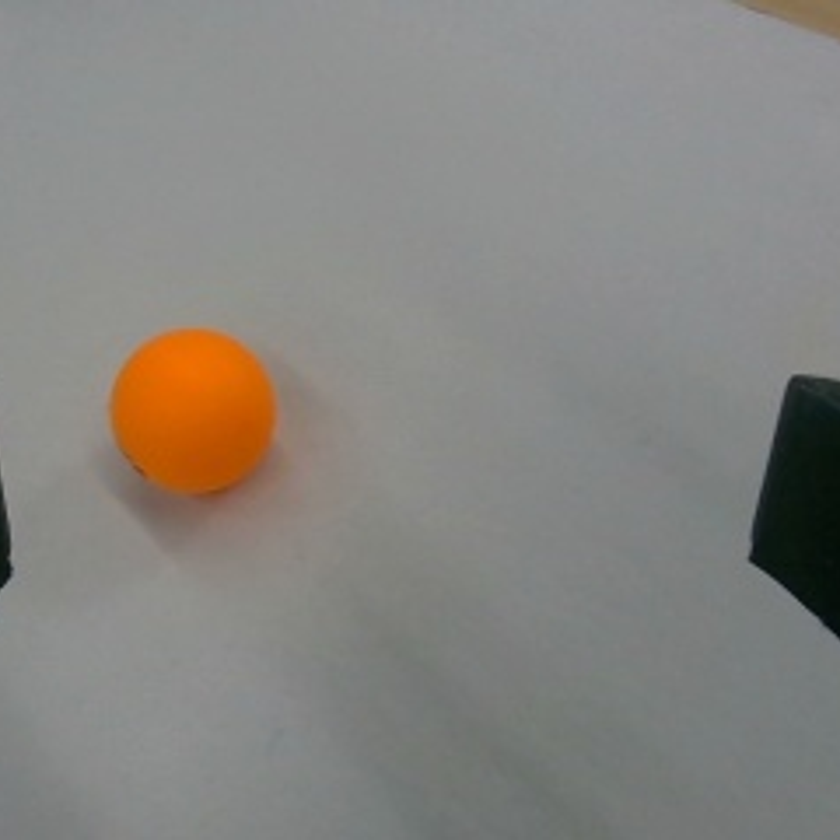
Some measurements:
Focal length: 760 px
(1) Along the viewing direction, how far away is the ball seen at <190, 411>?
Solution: Along the camera's viewing axis, the ball seen at <190, 411> is 0.172m out.
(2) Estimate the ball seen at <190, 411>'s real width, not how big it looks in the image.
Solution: The ball seen at <190, 411> measures 0.038m across.
